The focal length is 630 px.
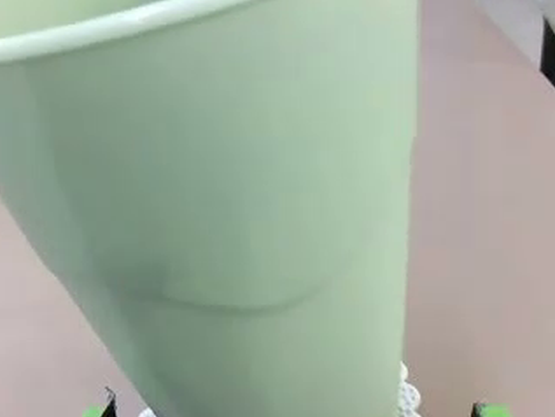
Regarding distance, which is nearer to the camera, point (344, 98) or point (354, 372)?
point (344, 98)

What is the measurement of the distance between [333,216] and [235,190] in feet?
0.060

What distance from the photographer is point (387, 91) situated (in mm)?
91

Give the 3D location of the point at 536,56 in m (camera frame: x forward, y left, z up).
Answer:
(2.072, -0.909, 0.542)

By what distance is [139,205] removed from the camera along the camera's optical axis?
83 mm

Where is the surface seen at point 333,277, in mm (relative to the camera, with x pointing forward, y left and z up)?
(103, -9, -11)

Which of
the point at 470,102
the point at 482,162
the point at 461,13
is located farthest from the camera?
the point at 461,13

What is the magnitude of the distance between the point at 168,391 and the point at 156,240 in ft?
0.152

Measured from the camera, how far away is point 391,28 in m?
0.085

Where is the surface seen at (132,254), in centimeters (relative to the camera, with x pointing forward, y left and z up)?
(9.0, 2.1, -0.7)

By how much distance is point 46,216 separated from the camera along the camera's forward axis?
0.089 metres

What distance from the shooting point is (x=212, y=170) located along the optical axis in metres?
0.081

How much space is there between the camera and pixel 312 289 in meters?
0.102

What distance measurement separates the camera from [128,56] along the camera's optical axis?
7.0cm

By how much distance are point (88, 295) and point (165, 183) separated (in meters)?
0.035

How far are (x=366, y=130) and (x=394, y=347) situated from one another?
65mm

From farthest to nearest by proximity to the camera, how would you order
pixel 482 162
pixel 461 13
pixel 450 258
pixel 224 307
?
pixel 461 13
pixel 482 162
pixel 450 258
pixel 224 307

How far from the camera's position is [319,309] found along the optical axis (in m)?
0.106

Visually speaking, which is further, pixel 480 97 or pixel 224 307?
pixel 480 97

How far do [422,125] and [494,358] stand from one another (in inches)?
5.94

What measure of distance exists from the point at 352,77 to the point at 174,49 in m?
0.025

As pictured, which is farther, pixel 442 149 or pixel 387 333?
pixel 442 149

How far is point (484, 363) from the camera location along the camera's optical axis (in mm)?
205
